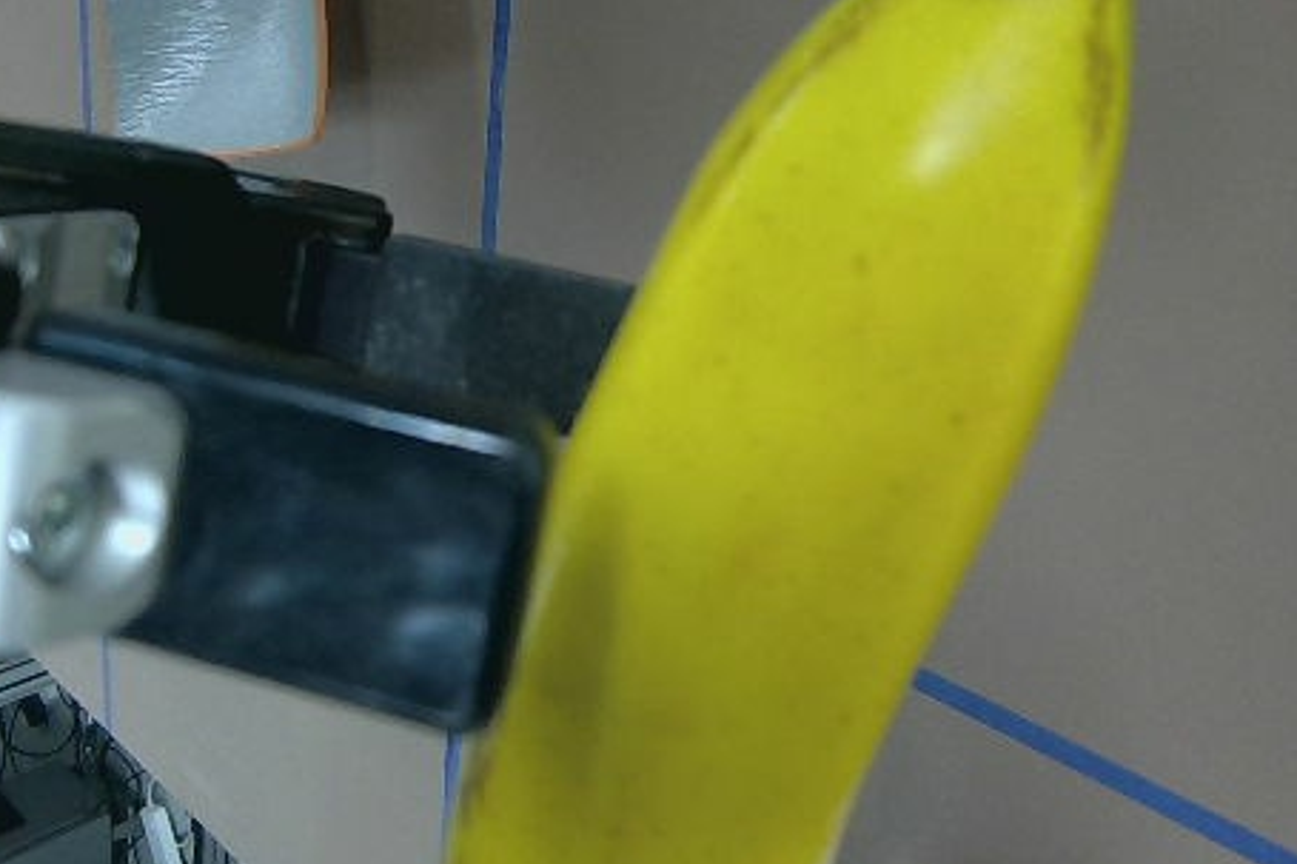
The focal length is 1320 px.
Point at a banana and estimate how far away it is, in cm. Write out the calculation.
Pixel: (808, 423)
Opposite edges: (600, 381), (980, 537)
Apparent size = √((980 − 600)² + (537 − 381)²) = 411 px
Actual size ≈ 3.3 cm
Depth = focal length × actual size ÷ apparent size = 1320 × 3.3 ÷ 411 = 10.6 cm
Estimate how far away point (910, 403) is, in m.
0.10
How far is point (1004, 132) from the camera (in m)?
0.10
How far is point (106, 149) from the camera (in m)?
0.18
